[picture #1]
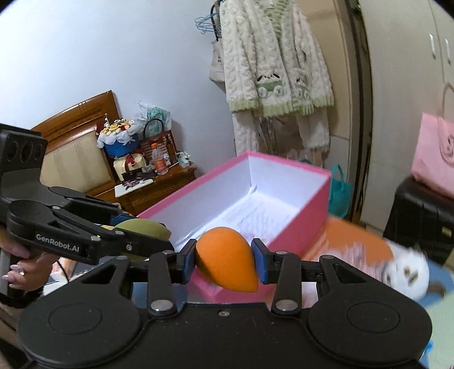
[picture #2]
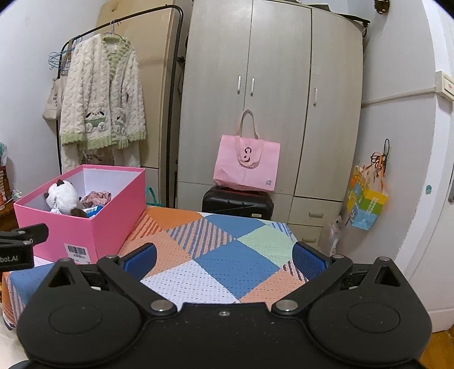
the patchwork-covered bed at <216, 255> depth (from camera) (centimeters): 39.7
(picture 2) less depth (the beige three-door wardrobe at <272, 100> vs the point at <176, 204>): beige three-door wardrobe at <272, 100>
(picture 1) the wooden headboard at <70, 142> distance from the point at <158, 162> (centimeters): 58.2
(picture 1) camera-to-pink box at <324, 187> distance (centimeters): 31.7
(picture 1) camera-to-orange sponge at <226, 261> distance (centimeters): 12.0
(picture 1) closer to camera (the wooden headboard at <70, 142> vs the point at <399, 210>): point at <399, 210>
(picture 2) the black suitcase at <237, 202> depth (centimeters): 101.7
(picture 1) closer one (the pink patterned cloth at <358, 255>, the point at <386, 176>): pink patterned cloth at <358, 255>
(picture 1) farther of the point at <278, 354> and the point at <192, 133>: point at <192, 133>
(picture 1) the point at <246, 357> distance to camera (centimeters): 3.9
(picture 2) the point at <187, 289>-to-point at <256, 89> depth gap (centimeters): 71.3
